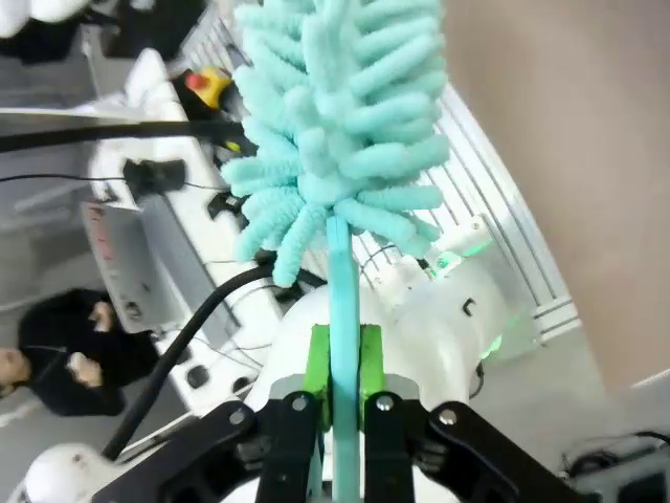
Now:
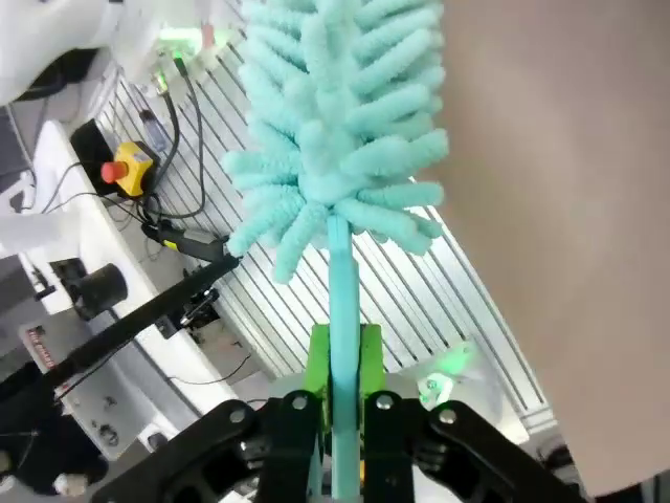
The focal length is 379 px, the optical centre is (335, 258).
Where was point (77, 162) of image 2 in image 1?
[167, 79]
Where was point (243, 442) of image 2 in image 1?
on the gripper
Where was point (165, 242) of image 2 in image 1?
[228, 145]
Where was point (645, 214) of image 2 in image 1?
[590, 42]
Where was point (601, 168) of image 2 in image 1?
[546, 12]
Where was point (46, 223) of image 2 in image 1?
[133, 110]
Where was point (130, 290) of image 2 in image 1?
[189, 180]
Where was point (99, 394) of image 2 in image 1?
[137, 278]
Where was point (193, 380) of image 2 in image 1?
[226, 264]
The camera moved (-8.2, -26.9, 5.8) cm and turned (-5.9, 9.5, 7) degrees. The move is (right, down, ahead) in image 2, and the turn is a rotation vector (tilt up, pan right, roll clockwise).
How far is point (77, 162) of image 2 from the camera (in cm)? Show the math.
Match in image 1: (167, 79)
Lens distortion: too large to triangulate
Estimated depth ~ 61.2 cm
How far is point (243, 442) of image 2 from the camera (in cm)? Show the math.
Match in image 1: it moves with the camera, so can't triangulate
Estimated depth ~ 9.1 cm
